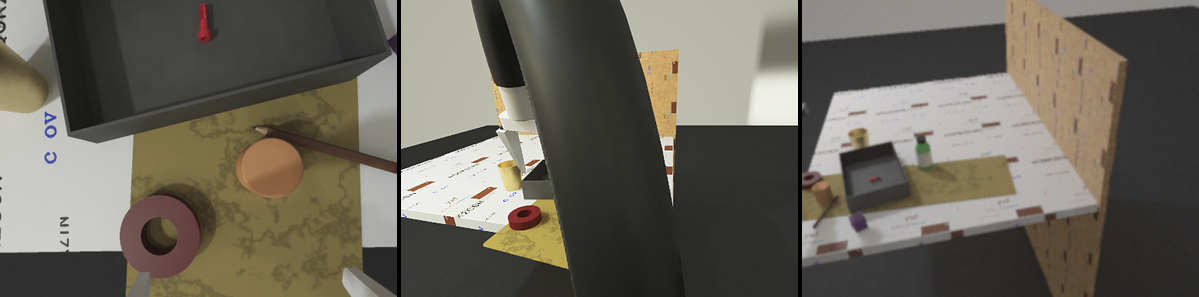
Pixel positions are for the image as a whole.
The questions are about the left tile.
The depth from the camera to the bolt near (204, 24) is 237 mm.
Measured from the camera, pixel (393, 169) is 223 mm away.
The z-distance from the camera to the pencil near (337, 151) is 226 mm.
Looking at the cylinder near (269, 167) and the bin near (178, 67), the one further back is the bin.
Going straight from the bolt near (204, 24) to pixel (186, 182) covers 148 mm.
